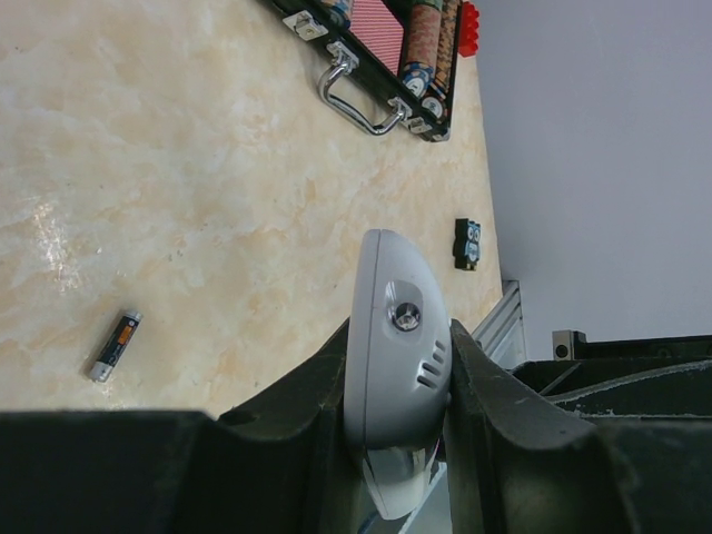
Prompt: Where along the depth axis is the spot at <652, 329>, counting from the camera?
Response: 0.731m

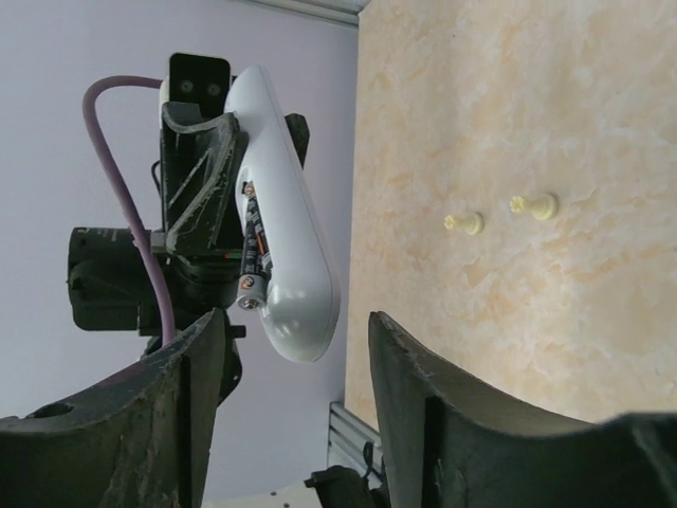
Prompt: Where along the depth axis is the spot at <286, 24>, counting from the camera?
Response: 0.825m

